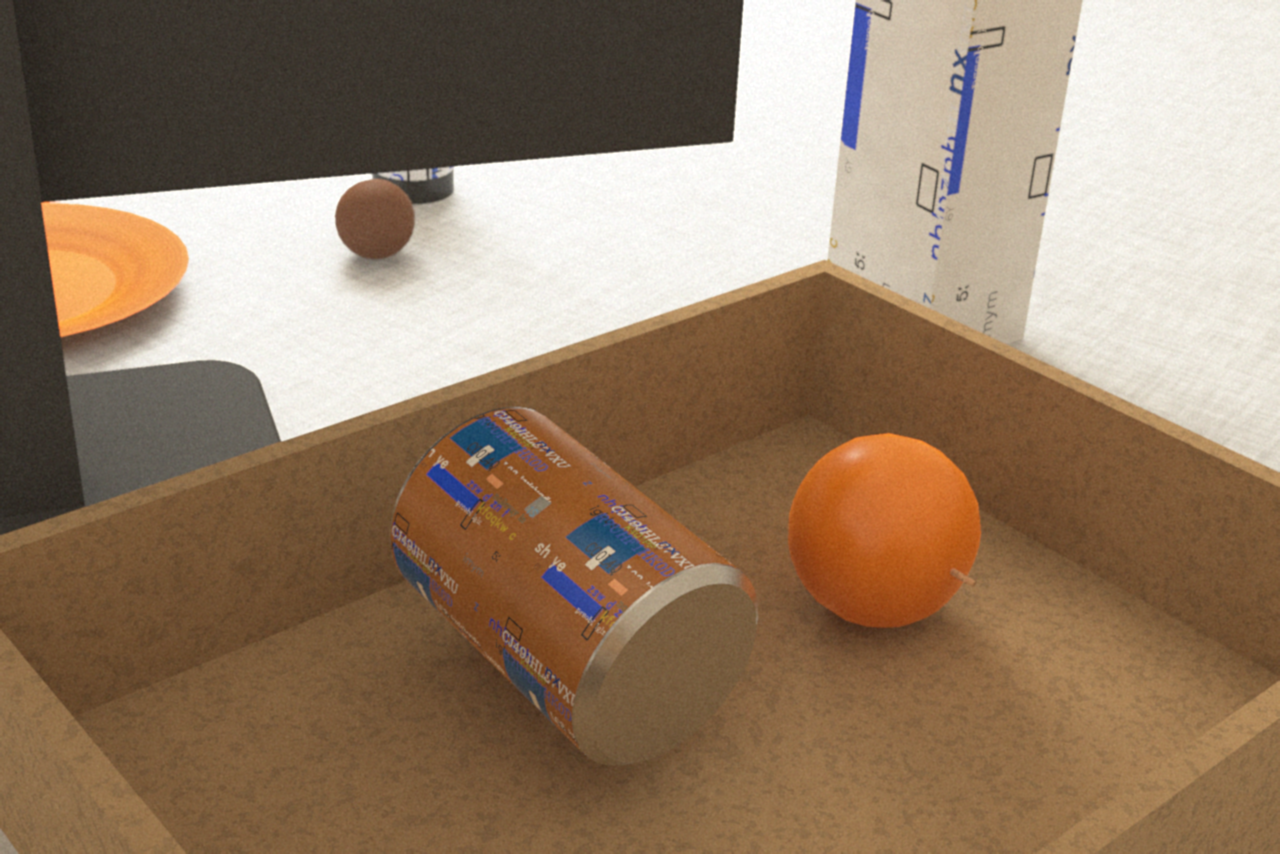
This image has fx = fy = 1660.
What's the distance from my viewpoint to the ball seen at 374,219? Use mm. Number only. 870
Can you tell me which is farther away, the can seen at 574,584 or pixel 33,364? pixel 33,364
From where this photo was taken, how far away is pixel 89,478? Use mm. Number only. 675
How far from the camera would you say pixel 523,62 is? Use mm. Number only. 660
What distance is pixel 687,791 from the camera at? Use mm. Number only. 540
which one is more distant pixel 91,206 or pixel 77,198 pixel 91,206
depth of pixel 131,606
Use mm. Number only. 555
